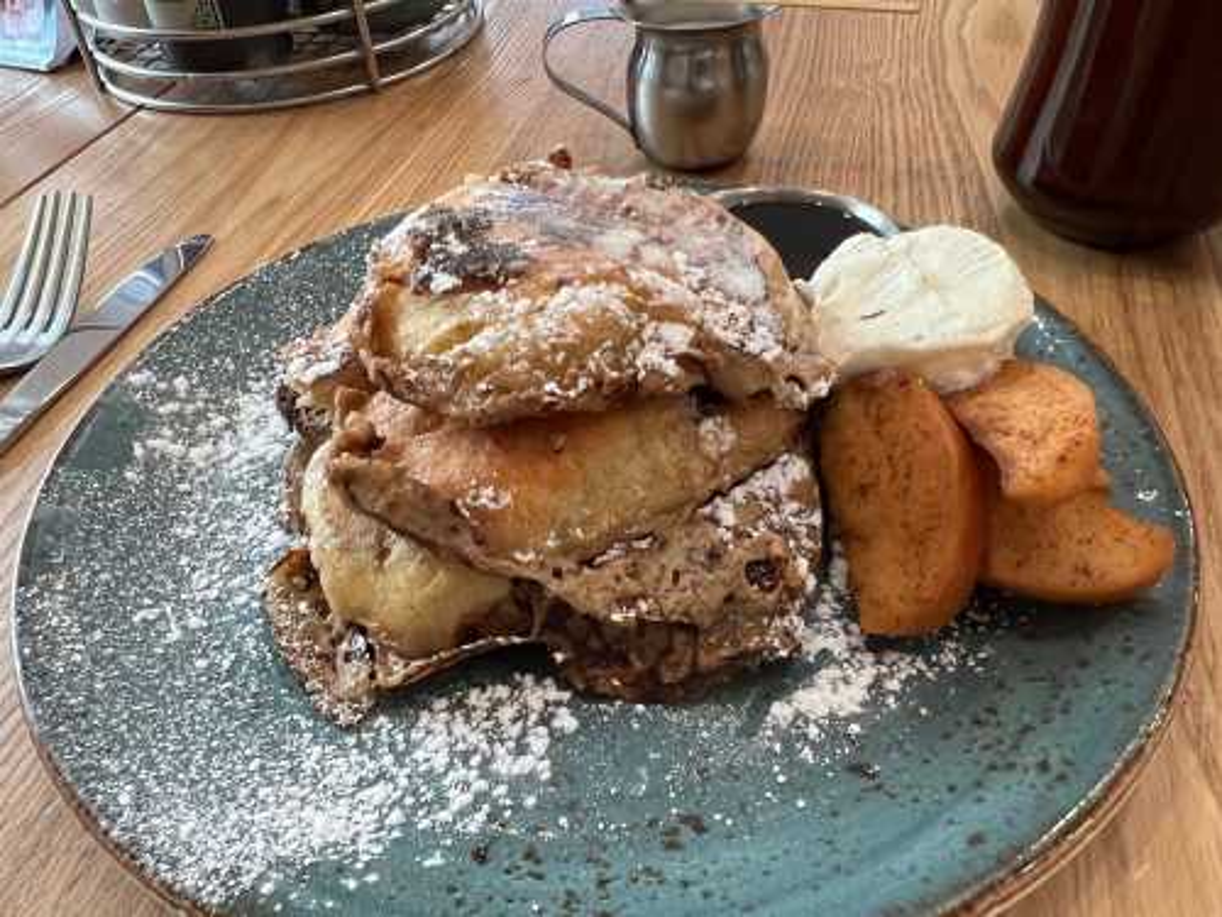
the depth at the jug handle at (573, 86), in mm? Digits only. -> 584
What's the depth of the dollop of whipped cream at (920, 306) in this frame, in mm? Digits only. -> 381
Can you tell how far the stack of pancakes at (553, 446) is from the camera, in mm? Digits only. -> 343
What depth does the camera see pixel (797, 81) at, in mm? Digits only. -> 640
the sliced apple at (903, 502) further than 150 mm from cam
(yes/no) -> Yes.
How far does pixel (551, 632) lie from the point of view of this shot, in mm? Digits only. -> 351
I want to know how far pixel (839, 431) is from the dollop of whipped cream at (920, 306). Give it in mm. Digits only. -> 36
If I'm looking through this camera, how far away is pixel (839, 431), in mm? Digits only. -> 374
